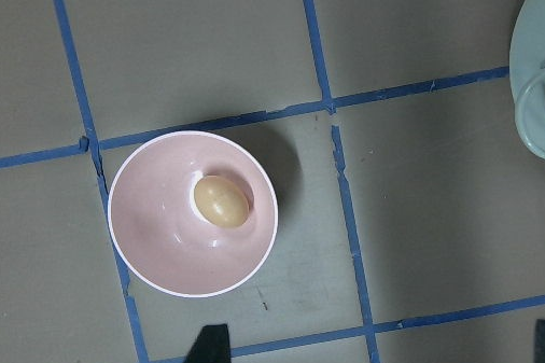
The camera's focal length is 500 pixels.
Horizontally, the egg is offset from the gripper to the left.
